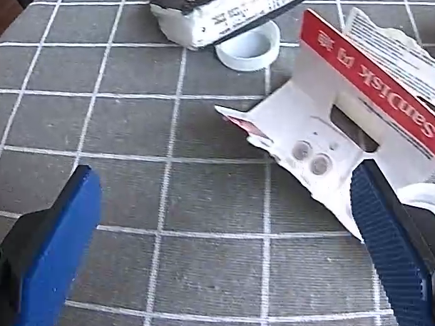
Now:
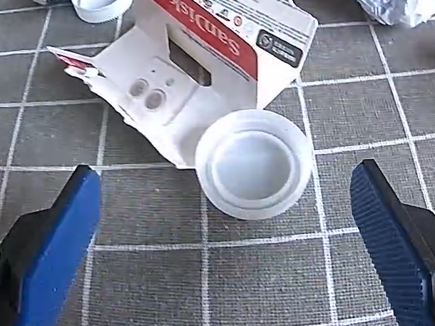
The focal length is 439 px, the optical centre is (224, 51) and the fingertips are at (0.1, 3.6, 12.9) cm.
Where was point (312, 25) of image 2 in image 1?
out of view
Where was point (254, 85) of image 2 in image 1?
[434, 164]
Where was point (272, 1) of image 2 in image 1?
[434, 71]
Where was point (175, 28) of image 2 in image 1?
[348, 94]
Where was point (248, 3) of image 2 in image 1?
[407, 68]
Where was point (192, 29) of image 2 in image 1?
[377, 104]
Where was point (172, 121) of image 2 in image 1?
[340, 189]
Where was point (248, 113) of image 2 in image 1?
[421, 186]
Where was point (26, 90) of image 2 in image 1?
[171, 143]
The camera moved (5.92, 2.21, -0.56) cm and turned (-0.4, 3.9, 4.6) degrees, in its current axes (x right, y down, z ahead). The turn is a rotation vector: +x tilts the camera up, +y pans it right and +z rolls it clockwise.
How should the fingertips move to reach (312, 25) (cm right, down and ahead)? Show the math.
Same point in image 1: out of view, so can't triangulate
Estimated depth ≈ 17.8 cm
Right of the camera = (x - centre x) × depth / focal length = (312 - 224) × 17.8 / 439 = 3.6 cm
Down from the camera = (y - centre y) × depth / focal length = (25 - 51) × 17.8 / 439 = -1.1 cm
Offset = (right, down, depth) - fingertips = (3.6, -1.1, 17.8) - (0.1, 3.6, 12.9) = (3.5, -4.7, 4.9) cm
Would the fingertips close on that exact spot? no
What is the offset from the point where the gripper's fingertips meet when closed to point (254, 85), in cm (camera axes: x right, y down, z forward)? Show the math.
Same point in image 1: (434, 164)
Lens distortion: too large to triangulate
Estimated depth ≈ 15.6 cm
Right of the camera = (x - centre x) × depth / focal length = (254 - 224) × 15.6 / 439 = 1.1 cm
Down from the camera = (y - centre y) × depth / focal length = (85 - 51) × 15.6 / 439 = 1.2 cm
Offset = (right, down, depth) - fingertips = (1.1, 1.2, 15.6) - (0.1, 3.6, 12.9) = (1.0, -2.4, 2.7) cm
Would the fingertips close on that exact spot? no
